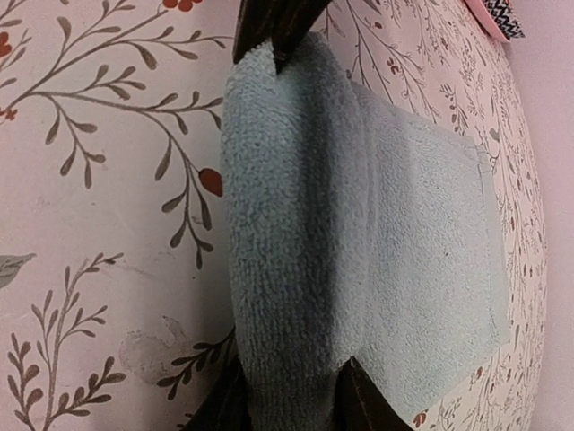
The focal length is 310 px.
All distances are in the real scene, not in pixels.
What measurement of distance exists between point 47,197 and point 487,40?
1.827 ft

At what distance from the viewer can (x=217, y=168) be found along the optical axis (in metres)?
0.10

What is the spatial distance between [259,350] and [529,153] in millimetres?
526

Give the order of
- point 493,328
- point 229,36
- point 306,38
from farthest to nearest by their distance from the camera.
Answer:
point 493,328 → point 229,36 → point 306,38

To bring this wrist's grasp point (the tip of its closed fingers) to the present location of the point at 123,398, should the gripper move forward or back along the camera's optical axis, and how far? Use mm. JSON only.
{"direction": "back", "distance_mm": 20}

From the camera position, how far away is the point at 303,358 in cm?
7.7

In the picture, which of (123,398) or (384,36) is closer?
(123,398)

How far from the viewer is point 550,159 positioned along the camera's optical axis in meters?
0.40

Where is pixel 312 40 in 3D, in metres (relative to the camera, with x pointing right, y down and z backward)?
(0.008, -0.058, -0.092)

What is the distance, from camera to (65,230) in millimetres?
72

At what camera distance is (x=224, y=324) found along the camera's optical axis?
9.6cm

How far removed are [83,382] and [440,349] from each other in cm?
17.9

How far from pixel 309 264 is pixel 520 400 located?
454mm

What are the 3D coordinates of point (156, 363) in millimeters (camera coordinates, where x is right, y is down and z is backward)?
(-41, 46, -81)

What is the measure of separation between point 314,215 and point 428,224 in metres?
0.11

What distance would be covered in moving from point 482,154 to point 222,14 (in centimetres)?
24.0

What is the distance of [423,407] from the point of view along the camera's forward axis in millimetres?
148

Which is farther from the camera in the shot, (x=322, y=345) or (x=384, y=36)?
(x=384, y=36)

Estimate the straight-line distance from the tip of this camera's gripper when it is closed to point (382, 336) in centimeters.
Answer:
5.4

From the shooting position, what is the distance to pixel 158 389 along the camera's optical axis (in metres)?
0.08

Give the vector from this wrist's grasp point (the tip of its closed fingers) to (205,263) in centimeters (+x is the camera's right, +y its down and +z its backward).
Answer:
(-2.8, -3.6, -0.2)

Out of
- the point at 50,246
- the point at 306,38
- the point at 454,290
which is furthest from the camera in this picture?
the point at 454,290

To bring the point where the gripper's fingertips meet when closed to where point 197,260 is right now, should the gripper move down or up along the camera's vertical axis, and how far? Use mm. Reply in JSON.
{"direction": "up", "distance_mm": 37}

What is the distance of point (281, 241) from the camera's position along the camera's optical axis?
78 millimetres

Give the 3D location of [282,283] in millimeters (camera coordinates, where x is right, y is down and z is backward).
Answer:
(-2, 18, -78)

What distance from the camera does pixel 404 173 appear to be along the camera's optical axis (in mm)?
151

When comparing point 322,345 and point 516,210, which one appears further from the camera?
point 516,210
